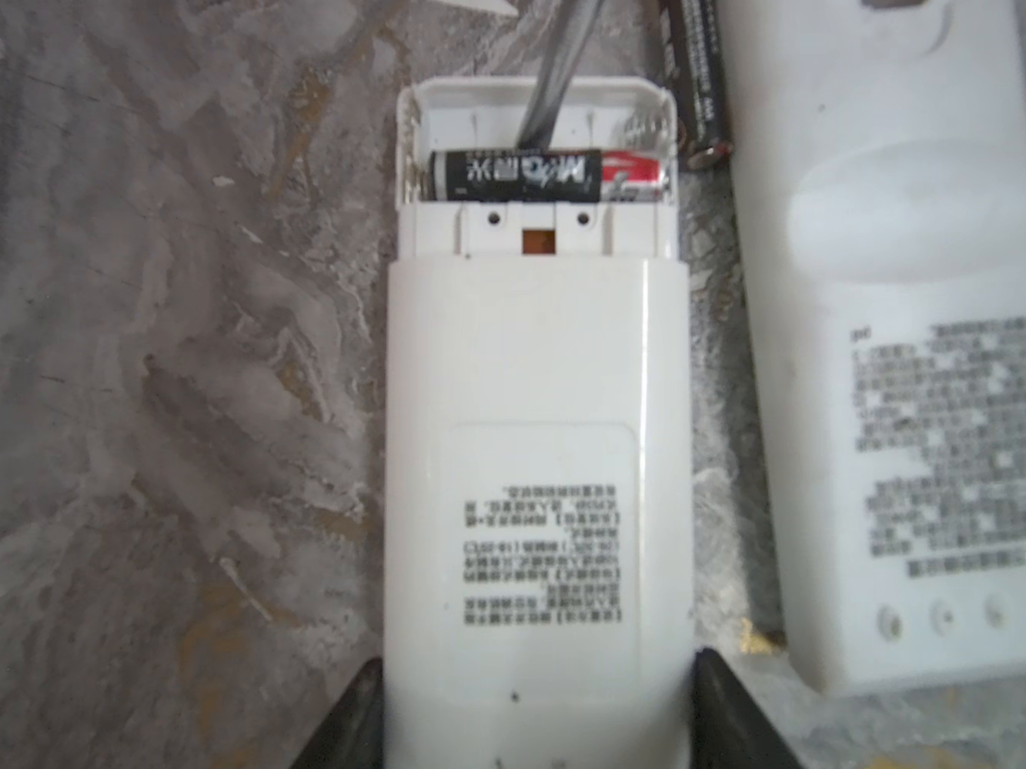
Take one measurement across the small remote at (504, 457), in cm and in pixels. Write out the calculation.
Real size ≈ 5.2 cm
Opposite edges: (386, 457), (690, 457)
Size in pixels = 690 − 386 = 304 px
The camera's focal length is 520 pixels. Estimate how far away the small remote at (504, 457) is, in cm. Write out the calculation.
Distance from the camera = focal length × real size ÷ size in pixels = 520 × 5.2 ÷ 304 = 8.9 cm
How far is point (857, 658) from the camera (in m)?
0.08
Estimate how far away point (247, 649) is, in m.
0.10
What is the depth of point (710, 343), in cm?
10.4
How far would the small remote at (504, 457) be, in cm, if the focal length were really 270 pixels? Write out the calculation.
Distance from the camera = focal length × real size ÷ size in pixels = 270 × 5.2 ÷ 304 = 4.6 cm
